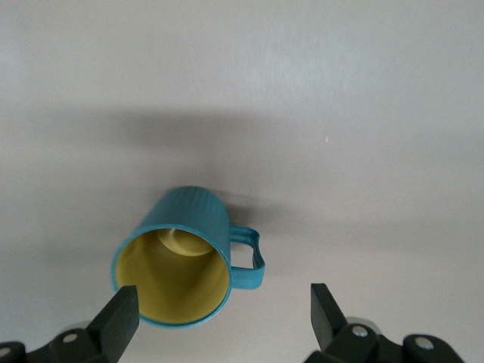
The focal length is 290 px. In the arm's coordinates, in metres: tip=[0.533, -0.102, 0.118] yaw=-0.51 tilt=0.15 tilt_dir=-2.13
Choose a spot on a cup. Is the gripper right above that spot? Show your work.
Cup: pixel (175, 257)
Where the gripper would land: (227, 254)
Offset right in the image ≈ -0.055 m
Offset up in the image ≈ -0.042 m
Image right, in the arm's axes = (cos(yaw), sin(yaw)) = (cos(-0.51), sin(-0.51)) = (0.873, -0.488)
Image up, in the arm's axes = (-sin(yaw), cos(yaw)) = (0.488, 0.873)
Move = offset right × image right + offset up × image up = -0.055 × (0.873, -0.488) + (-0.042) × (0.488, 0.873) = (-0.069, -0.010) m
New position = tip + move = (0.533, -0.102) + (-0.069, -0.010) = (0.464, -0.112) m
Distance to move = √((-0.069)² + (-0.010)²) = 0.070 m
Lined up (within 0.02 m)? 0.070 ≥ 0.02, so no
